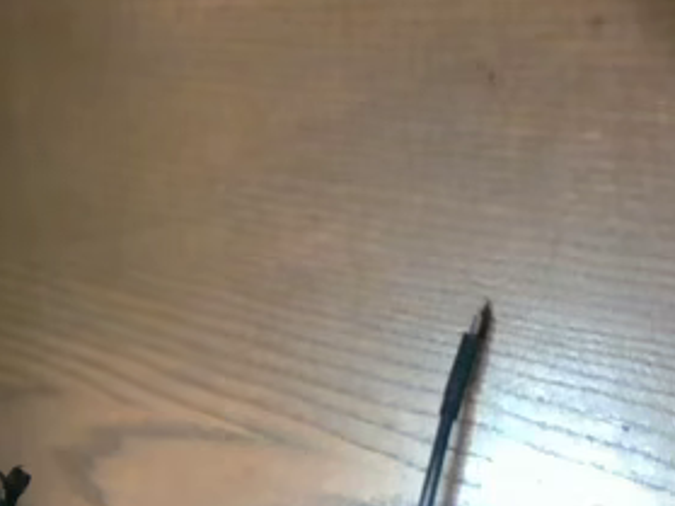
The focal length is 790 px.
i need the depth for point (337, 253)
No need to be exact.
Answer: 291 millimeters
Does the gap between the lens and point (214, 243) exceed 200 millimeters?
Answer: yes
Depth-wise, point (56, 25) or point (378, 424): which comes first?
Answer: point (378, 424)
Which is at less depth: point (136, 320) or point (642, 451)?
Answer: point (642, 451)
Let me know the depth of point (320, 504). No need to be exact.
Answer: 304 millimeters
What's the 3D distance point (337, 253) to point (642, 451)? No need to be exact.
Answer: 123 millimeters
